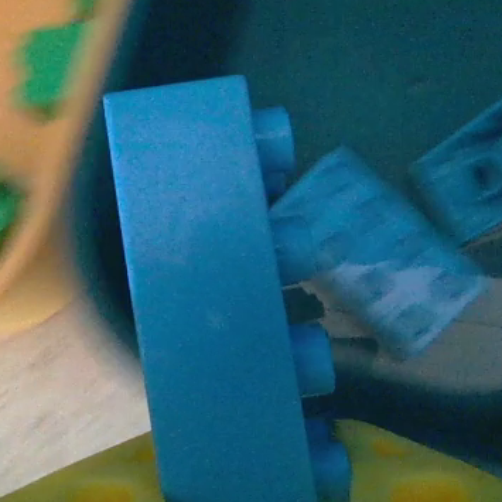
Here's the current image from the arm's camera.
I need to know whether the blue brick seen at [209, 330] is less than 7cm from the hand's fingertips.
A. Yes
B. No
A. Yes
